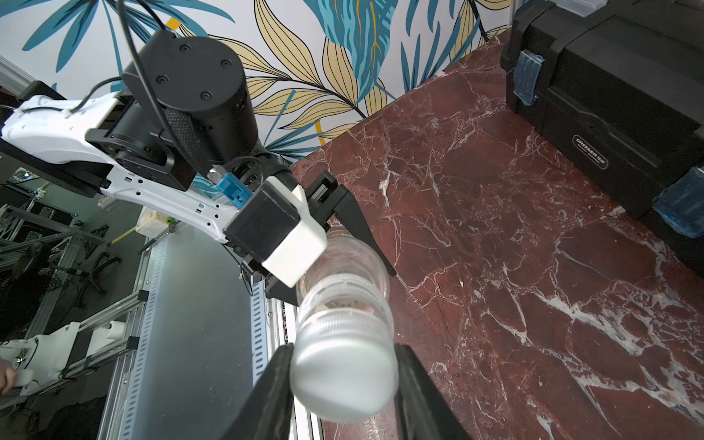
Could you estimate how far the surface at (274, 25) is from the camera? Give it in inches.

20.8 in

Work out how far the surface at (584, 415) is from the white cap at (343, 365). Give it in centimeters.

39.6 cm

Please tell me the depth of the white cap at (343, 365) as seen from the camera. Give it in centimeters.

7.9 cm

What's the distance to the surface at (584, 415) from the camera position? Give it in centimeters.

29.2 cm

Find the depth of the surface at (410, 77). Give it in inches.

27.4 in

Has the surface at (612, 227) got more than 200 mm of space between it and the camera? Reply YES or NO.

YES

